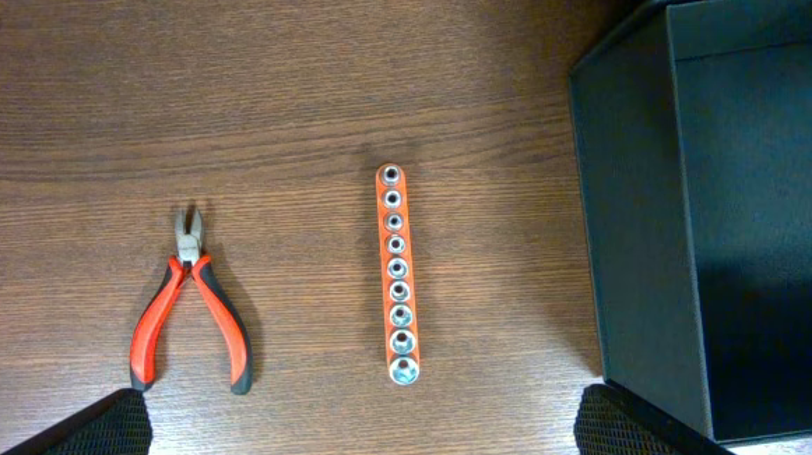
Should the arm shift up or down, in the image from its camera, to be aimed at the box at 692,83?
A) up B) down
-> A
What's the horizontal offset of the box at 692,83 from the tool tip in this view?
A) left by 0.18 m B) right by 0.18 m
-> B
Tell me how much farther the gripper must advance to line up with the box at 692,83.
A) 0.13 m B) 0.20 m C) 0.09 m
-> B
